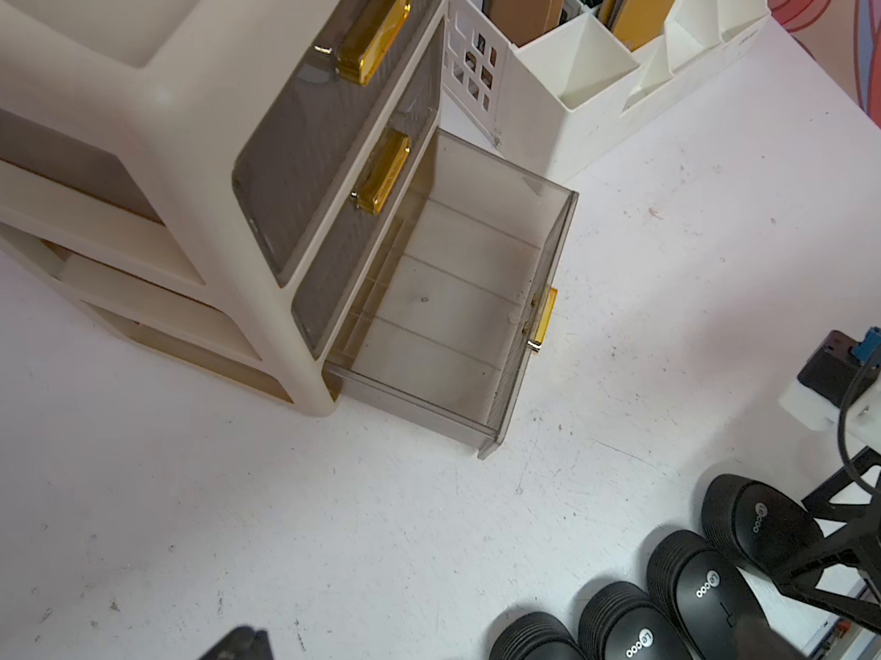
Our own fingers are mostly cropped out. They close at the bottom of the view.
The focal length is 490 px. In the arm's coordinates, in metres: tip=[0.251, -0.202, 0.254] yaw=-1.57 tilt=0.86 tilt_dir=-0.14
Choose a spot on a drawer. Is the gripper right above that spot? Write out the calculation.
Drawer: pixel (444, 325)
Spot straight below the gripper: (434, 610)
Error right in the image ≈ -0.002 m
Error up in the image ≈ 0.189 m
Image right, in the arm's axes = (cos(yaw), sin(yaw)) = (cos(-1.57), sin(-1.57)) = (0.001, -1.000)
Image up, in the arm's axes = (-sin(yaw), cos(yaw)) = (1.000, 0.001)
Move = error right × image right + error up × image up = -0.002 × (0.001, -1.000) + 0.189 × (1.000, 0.001) = (0.189, 0.002) m
Target = tip + move = (0.251, -0.202) + (0.189, 0.002) = (0.440, -0.200) m
Distance to move = √(0.189² + 0.002²) = 0.189 m
Lined up (within 0.02 m)? 0.189 ≥ 0.02, so no
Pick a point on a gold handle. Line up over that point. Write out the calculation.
Gold handle: pixel (395, 145)
Spot straight below the gripper: (434, 610)
Error right in the image ≈ -0.038 m
Error up in the image ≈ 0.217 m
Image right, in the arm's axes = (cos(yaw), sin(yaw)) = (cos(-1.57), sin(-1.57)) = (0.001, -1.000)
Image up, in the arm's axes = (-sin(yaw), cos(yaw)) = (1.000, 0.001)
Move = error right × image right + error up × image up = -0.038 × (0.001, -1.000) + 0.217 × (1.000, 0.001) = (0.217, 0.038) m
Target = tip + move = (0.251, -0.202) + (0.217, 0.038) = (0.468, -0.164) m
Distance to move = √(0.217² + 0.038²) = 0.220 m
Lined up before the move (within 0.02 m)? 0.220 ≥ 0.02, so no
